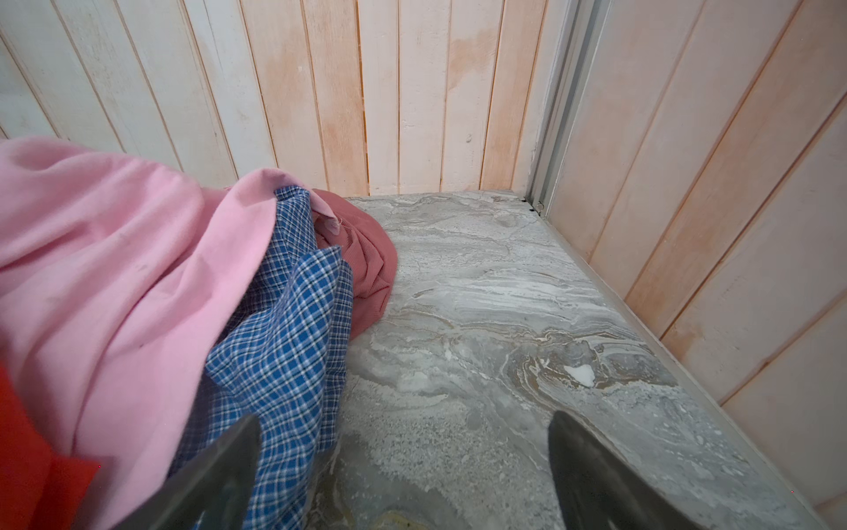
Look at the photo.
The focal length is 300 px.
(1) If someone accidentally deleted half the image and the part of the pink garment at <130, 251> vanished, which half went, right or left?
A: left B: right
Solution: A
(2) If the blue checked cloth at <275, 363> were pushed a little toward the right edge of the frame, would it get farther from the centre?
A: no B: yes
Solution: A
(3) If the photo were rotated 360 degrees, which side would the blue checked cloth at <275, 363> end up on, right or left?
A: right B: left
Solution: B
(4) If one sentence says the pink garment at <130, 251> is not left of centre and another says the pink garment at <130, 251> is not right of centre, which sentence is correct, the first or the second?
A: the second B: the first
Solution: A
